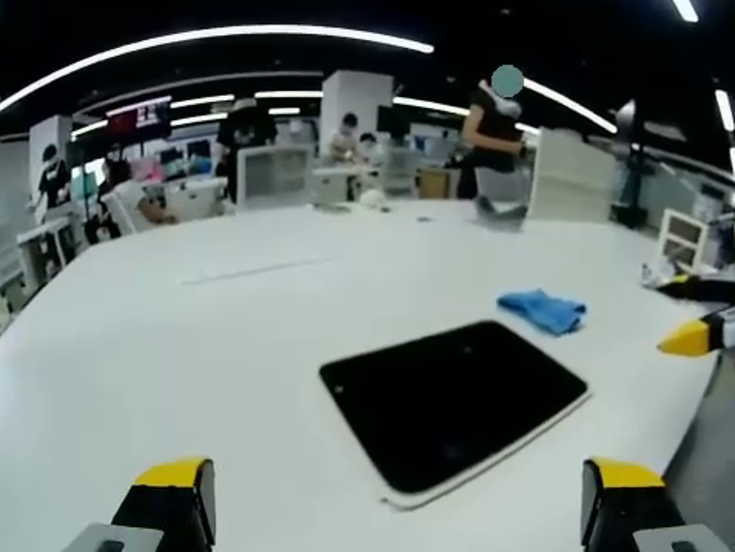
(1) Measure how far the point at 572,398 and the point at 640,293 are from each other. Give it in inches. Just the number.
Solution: 19.0
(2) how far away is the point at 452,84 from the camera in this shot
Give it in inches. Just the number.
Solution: 219.2
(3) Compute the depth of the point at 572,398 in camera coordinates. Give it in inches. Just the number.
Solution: 9.8
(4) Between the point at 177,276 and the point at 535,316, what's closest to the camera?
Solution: point at 535,316
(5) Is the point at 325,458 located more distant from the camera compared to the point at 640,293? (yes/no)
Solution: no
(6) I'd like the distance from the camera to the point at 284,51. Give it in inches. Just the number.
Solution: 176.9
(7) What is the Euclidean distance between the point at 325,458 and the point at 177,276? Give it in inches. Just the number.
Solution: 19.0
